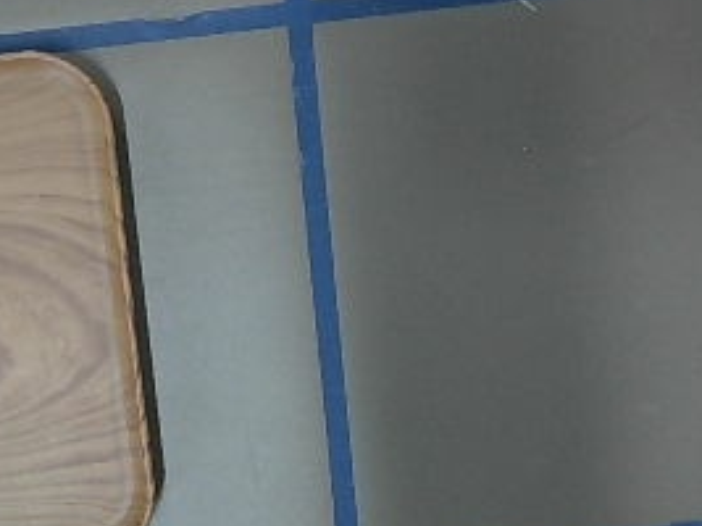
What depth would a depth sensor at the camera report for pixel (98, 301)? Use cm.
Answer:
Relative to the camera, pixel (98, 301) sits at a depth of 51.5 cm.
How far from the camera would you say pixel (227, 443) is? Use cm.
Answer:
In camera coordinates, pixel (227, 443) has a depth of 53.0 cm.
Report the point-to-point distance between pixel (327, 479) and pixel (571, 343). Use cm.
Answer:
The segment joining pixel (327, 479) and pixel (571, 343) has a length of 12.0 cm.
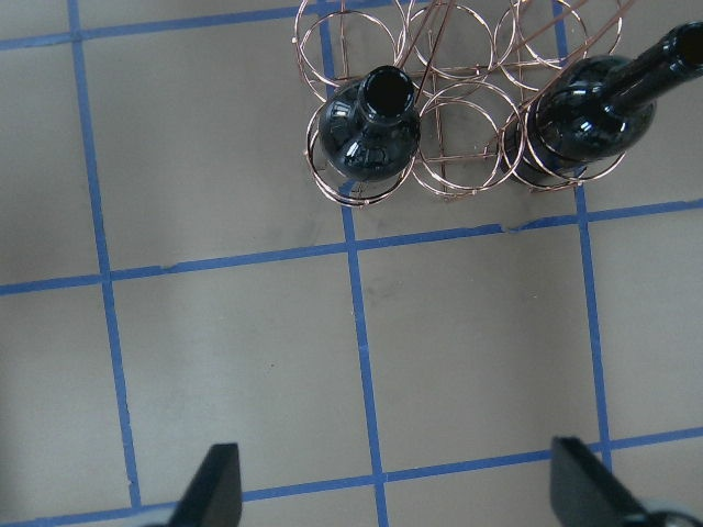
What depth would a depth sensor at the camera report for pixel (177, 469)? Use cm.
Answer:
Relative to the camera, pixel (177, 469) sits at a depth of 51.4 cm.
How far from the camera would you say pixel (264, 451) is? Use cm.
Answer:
In camera coordinates, pixel (264, 451) has a depth of 51.7 cm.
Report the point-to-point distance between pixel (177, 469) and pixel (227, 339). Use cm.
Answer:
The segment joining pixel (177, 469) and pixel (227, 339) has a length of 14.1 cm.
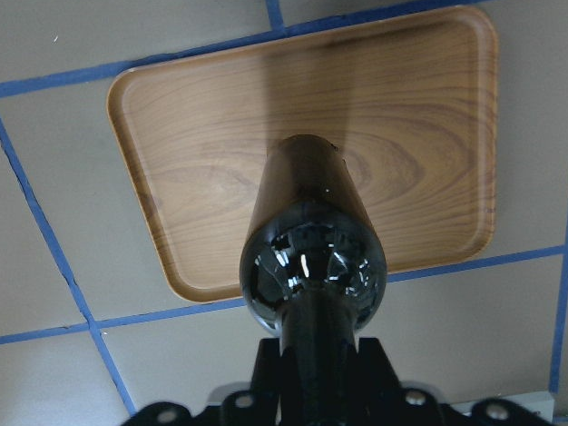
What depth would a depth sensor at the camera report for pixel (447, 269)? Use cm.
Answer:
Relative to the camera, pixel (447, 269) sits at a depth of 41.6 cm.
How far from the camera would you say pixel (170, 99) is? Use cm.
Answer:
In camera coordinates, pixel (170, 99) has a depth of 34.1 cm.
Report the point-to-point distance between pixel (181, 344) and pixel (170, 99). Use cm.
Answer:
The segment joining pixel (181, 344) and pixel (170, 99) has a length of 25.6 cm.
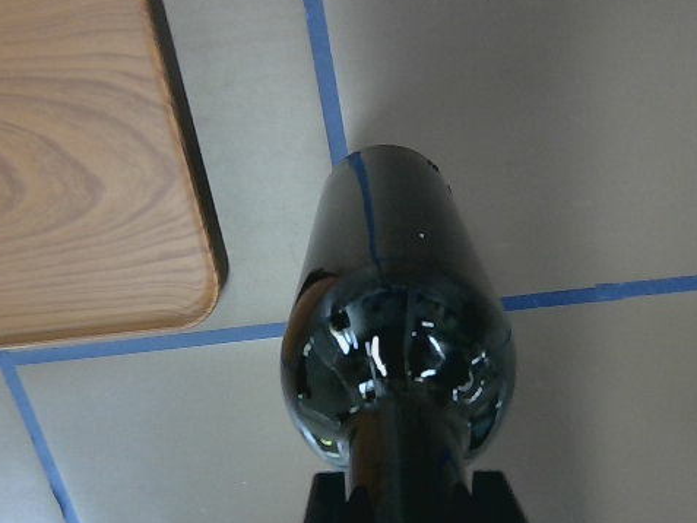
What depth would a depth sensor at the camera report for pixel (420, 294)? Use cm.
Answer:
Relative to the camera, pixel (420, 294) sits at a depth of 19.4 cm.
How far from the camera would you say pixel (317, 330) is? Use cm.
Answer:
In camera coordinates, pixel (317, 330) has a depth of 19.8 cm.
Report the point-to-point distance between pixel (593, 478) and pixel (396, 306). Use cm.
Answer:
The segment joining pixel (593, 478) and pixel (396, 306) has a length of 33.3 cm.
